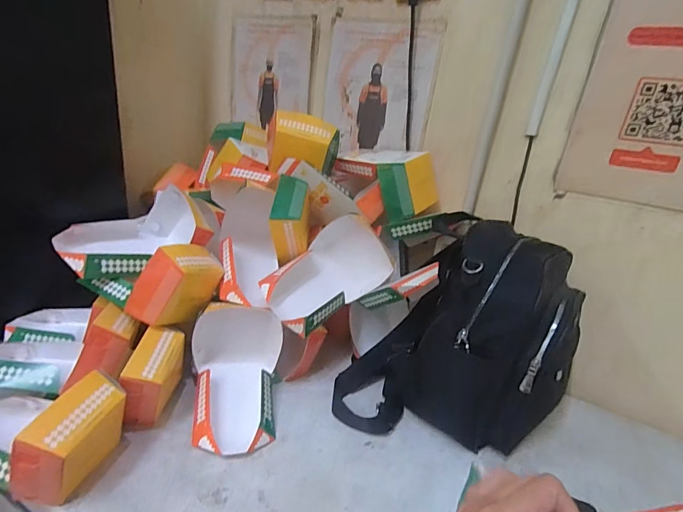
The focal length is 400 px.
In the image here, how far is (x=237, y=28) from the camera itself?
0.846 m

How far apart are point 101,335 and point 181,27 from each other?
26.34 inches

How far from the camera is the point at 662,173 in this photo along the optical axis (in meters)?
0.600

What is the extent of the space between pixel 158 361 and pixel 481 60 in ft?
2.163

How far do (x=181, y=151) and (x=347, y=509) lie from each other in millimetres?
808

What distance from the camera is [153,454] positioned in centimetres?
47.9

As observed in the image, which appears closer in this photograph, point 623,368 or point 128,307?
point 128,307

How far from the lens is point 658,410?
0.665 meters

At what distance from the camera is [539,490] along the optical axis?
0.695 feet

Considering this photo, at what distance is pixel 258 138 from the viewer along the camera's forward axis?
2.662 ft

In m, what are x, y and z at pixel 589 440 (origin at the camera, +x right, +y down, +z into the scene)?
(0.378, 0.284, 0.619)

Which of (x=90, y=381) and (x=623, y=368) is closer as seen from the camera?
(x=90, y=381)

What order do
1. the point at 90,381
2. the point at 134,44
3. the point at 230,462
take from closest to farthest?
the point at 90,381 → the point at 230,462 → the point at 134,44

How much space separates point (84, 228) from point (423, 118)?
0.580 meters

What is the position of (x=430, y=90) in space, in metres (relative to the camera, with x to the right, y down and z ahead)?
(0.152, -0.282, 0.719)

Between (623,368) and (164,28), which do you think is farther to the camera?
(164,28)

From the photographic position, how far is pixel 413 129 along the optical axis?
74.8 cm

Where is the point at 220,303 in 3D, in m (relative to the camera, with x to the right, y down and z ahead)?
(-0.175, 0.070, 0.569)

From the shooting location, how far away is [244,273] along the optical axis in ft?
2.048

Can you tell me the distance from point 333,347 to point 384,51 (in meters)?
0.549

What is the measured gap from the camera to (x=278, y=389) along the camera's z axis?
2.022 ft

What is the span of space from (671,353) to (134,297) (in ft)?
2.642

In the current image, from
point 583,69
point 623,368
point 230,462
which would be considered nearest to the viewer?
point 230,462
